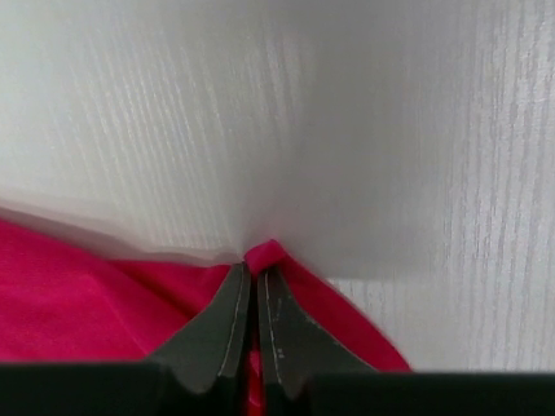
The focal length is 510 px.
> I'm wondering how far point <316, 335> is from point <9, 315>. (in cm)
12.7 cm
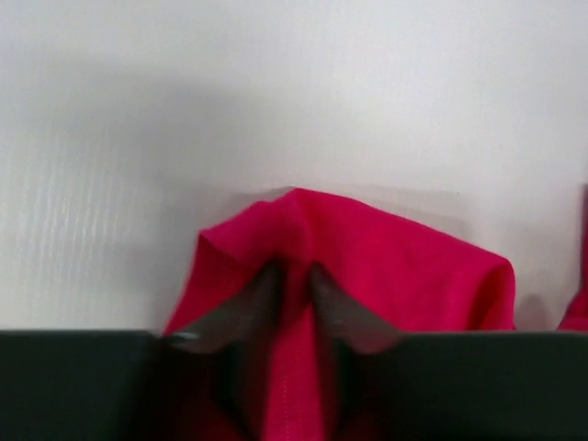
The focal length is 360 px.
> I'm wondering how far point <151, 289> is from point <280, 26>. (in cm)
11.9 cm
